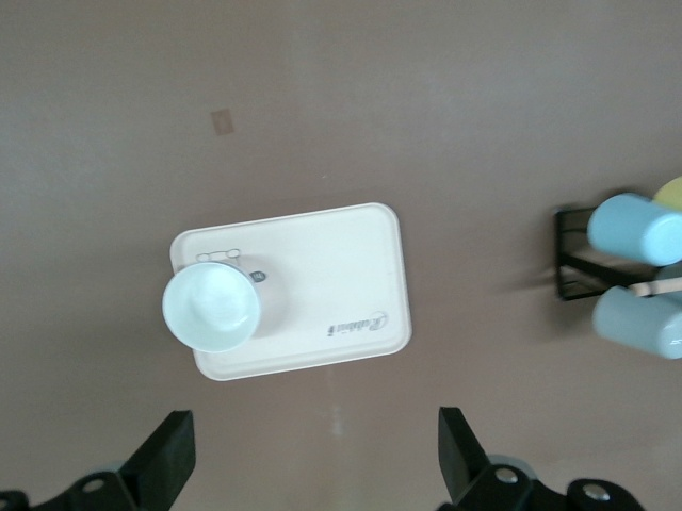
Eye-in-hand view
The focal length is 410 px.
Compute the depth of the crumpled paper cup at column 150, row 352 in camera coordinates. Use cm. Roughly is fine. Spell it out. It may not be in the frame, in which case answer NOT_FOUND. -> NOT_FOUND
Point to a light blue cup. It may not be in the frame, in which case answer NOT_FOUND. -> column 635, row 226
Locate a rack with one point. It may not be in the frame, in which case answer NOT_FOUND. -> column 569, row 254
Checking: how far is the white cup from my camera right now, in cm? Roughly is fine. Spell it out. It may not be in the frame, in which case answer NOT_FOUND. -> Fifty-six centimetres.
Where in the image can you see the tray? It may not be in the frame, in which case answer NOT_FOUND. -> column 341, row 267
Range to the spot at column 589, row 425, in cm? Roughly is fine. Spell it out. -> Sixty-five centimetres.
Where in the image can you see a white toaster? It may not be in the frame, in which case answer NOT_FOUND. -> NOT_FOUND
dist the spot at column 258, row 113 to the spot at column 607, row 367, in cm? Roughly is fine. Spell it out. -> Sixty-four centimetres.
